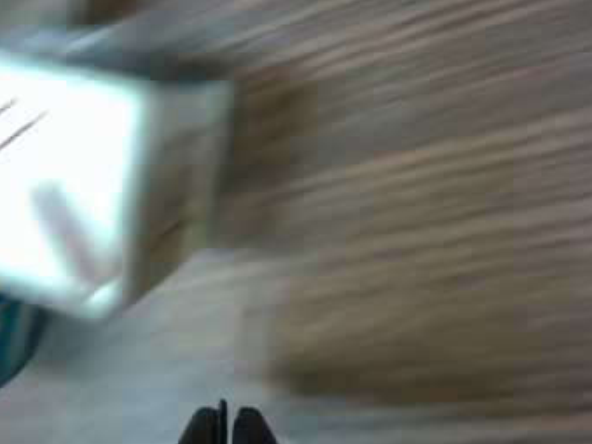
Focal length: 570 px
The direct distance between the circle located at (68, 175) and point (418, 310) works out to 2.3 inches.
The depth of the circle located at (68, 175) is 2.7 inches.
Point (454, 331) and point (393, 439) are 0.9 inches apart.
